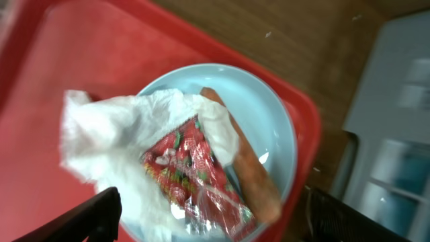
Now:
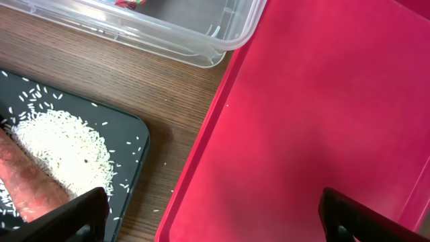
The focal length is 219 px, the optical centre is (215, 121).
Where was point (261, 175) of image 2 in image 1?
out of view
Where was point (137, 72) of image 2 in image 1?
out of view
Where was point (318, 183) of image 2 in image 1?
out of view
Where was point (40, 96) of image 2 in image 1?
out of view
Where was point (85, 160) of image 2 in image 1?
out of view
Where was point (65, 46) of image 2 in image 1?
out of view
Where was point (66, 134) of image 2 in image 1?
out of view
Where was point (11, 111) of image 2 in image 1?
out of view
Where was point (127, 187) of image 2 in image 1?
out of view
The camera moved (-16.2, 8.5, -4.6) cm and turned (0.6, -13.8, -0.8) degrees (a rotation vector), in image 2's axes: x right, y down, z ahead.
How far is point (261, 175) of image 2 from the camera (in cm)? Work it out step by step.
In image 1: out of view, so can't triangulate
Depth by eye ≈ 26.0 cm
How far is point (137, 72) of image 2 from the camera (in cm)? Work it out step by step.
In image 1: out of view, so can't triangulate
Depth by eye ≈ 23.9 cm
